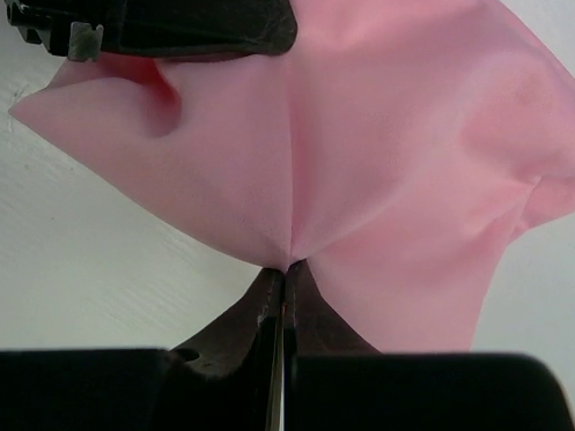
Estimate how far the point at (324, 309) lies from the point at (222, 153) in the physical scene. Somewhere around 8.1cm.
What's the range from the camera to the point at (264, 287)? Somewhere near 11.5cm.
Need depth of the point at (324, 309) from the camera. I'd estimate 9.9cm.
